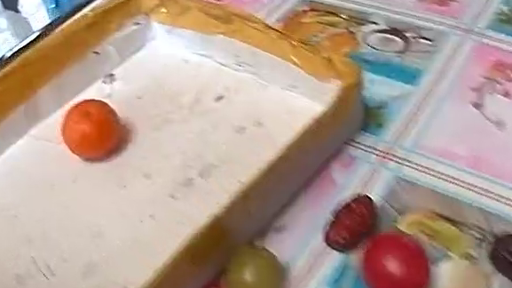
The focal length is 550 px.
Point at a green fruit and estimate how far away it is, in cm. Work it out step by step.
Position in the image: (254, 277)
Edge pixels: (226, 266), (282, 287)
Size in pixels = sqrt((282 - 226)**2 + (287 - 266)**2) = 60 px
Physical size ~ 2.5 cm
Distance = focal length * physical size / size in pixels = 550 * 2.5 / 60 = 22.9 cm
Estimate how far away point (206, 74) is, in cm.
34.7
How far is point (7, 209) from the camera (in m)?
0.30
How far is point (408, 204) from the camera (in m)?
0.26
